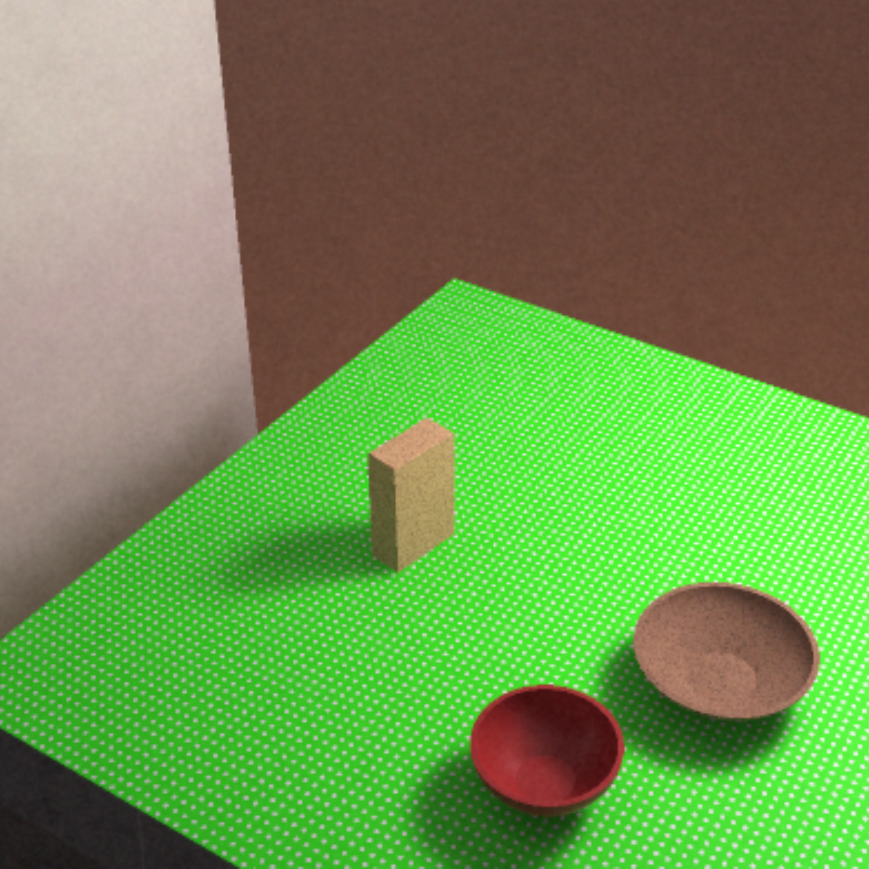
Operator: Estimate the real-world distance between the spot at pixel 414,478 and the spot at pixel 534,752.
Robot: Approximately 23.1 centimeters
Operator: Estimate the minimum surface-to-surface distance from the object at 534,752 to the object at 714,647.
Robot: Approximately 4.4 centimeters
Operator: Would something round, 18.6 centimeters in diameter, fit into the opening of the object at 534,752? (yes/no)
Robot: No
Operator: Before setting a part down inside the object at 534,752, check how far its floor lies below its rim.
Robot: Approximately 3.6 centimeters
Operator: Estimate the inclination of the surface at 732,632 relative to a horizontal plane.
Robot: Approximately 34 deg
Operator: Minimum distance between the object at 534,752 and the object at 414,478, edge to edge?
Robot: Approximately 18.0 centimeters
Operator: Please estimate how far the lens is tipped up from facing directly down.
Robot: Approximately 52 deg
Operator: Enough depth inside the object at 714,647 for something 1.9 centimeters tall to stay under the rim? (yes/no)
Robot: Yes
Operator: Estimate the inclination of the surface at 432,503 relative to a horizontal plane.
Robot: Approximately 90 deg
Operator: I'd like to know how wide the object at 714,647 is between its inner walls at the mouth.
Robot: Approximately 12.4 centimeters
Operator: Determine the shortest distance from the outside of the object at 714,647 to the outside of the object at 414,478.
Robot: Approximately 18.7 centimeters
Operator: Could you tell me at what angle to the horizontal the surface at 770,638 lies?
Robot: Approximately 37 deg
